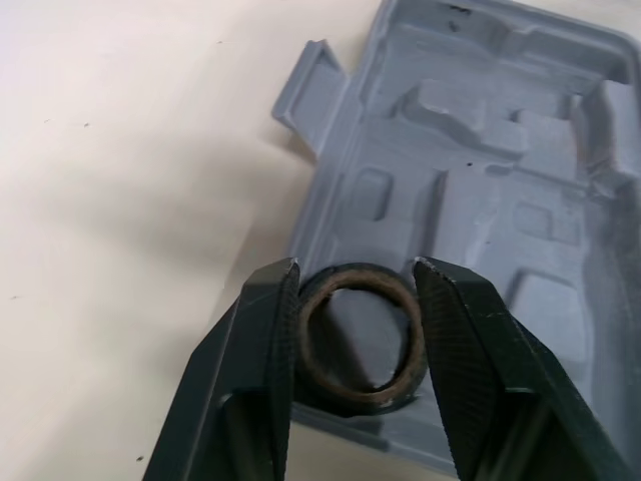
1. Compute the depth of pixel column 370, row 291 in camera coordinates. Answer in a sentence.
The depth of pixel column 370, row 291 is 12 centimeters.
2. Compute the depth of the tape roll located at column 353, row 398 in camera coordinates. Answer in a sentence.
The depth of the tape roll located at column 353, row 398 is 10 centimeters.
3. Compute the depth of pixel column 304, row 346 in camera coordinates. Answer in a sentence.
The depth of pixel column 304, row 346 is 11 centimeters.
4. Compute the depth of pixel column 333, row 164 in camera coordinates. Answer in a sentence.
The depth of pixel column 333, row 164 is 13 centimeters.
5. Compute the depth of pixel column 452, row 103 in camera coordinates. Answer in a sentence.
The depth of pixel column 452, row 103 is 15 centimeters.
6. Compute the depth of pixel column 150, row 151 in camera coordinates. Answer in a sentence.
The depth of pixel column 150, row 151 is 15 centimeters.
